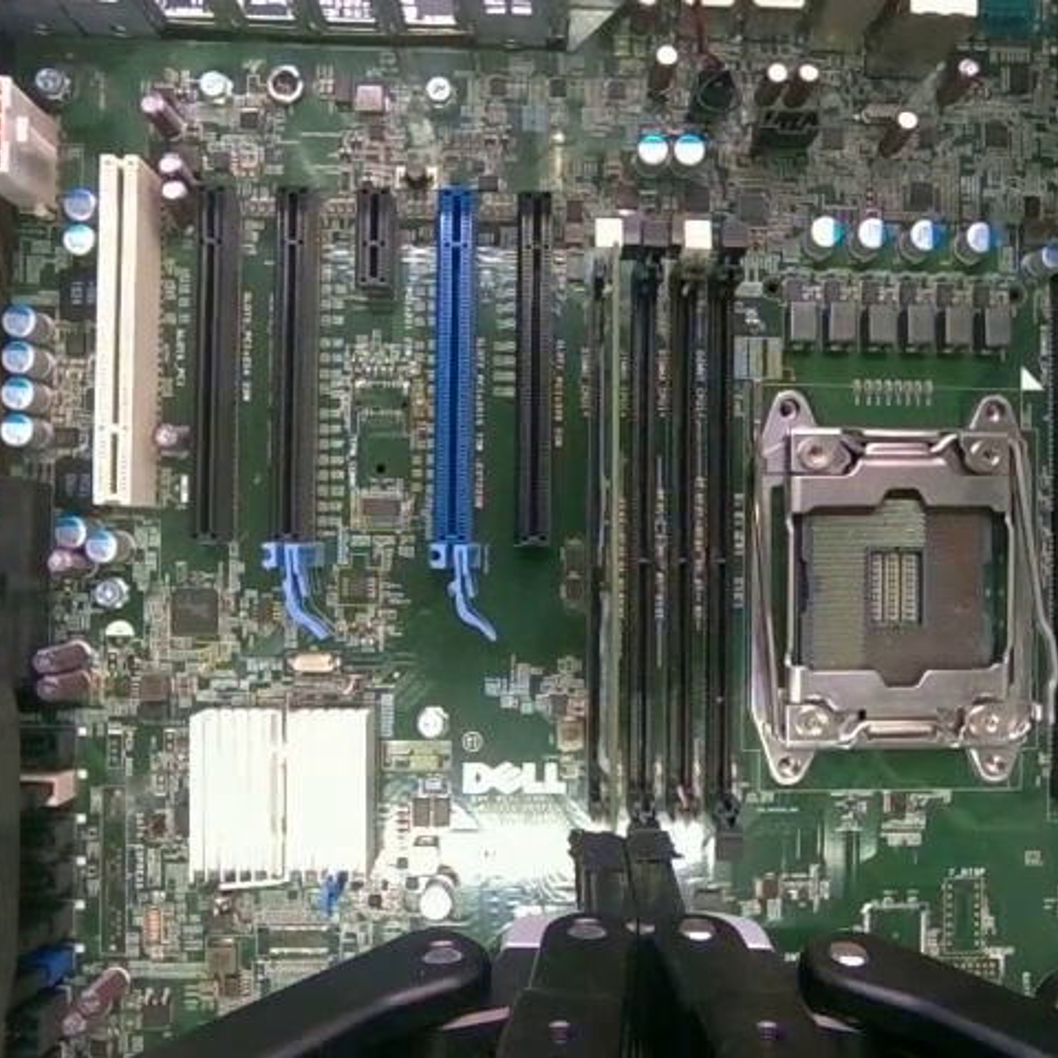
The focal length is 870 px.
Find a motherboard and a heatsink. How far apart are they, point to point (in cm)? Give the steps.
Motherboard: pixel (668, 419), depth ~ 22.8 cm
Heatsink: pixel (283, 799), depth ~ 21.5 cm
Gap across the image ~ 13.6 cm
Depth gap = 22.8 - 21.5 = 1.3 cm
Total distance = sqrt(gap across the image**2 + depth gap**2) = sqrt(13.6**2 + 1.3**2) = 13.7 cm
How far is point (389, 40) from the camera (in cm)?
22.6
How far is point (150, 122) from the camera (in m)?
0.217
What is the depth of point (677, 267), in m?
0.223
